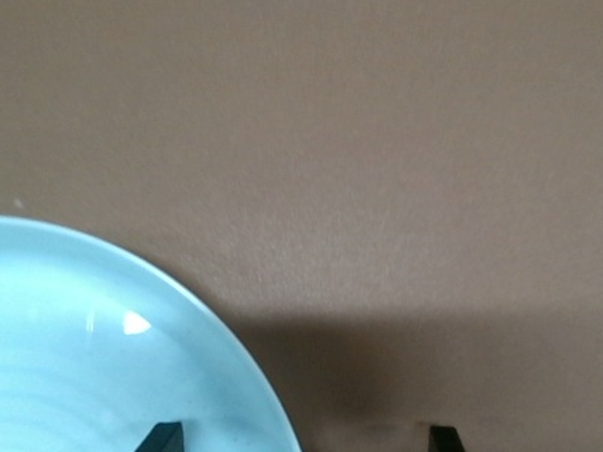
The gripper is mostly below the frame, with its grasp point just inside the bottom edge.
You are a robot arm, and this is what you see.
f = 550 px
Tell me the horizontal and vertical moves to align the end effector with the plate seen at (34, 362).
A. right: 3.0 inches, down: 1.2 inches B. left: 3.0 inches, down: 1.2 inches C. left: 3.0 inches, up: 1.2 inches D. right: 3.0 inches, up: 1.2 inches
C.

